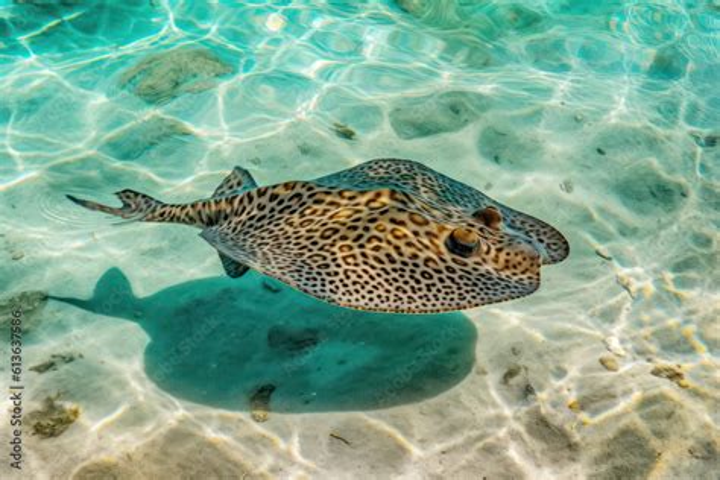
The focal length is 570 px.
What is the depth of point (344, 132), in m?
8.887
